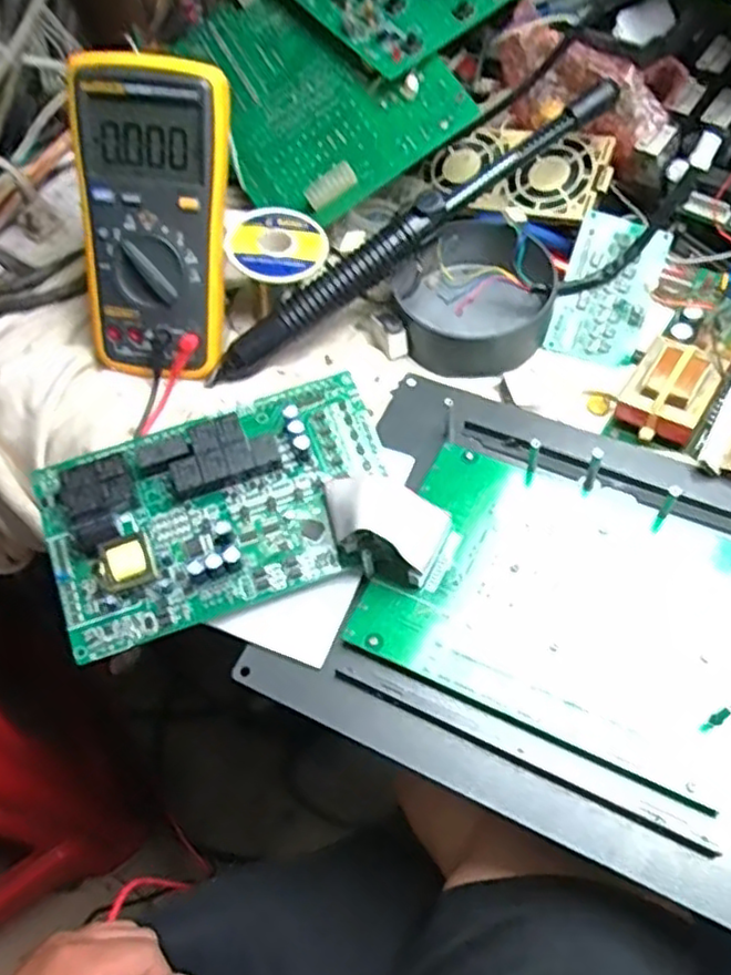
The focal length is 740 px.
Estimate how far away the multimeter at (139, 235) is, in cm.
46.3
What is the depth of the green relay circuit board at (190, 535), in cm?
42.5
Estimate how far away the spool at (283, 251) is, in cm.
47.1
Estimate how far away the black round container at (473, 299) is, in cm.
50.9
